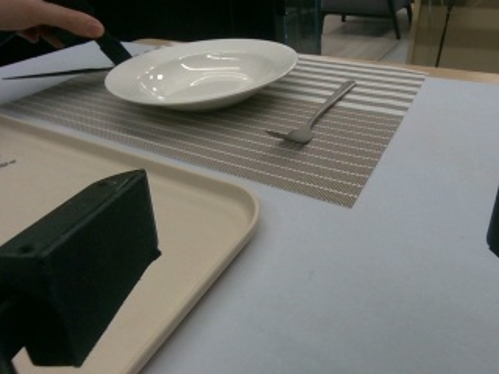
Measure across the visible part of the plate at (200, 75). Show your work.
Real size ≈ 19.7 cm
Edge pixels: (107, 87), (296, 65)
Apparent size = √((296 - 107)² + (87 - 65)²) = 190 px
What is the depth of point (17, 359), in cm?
15.0
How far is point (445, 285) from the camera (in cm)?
17.8
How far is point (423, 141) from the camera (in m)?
0.297
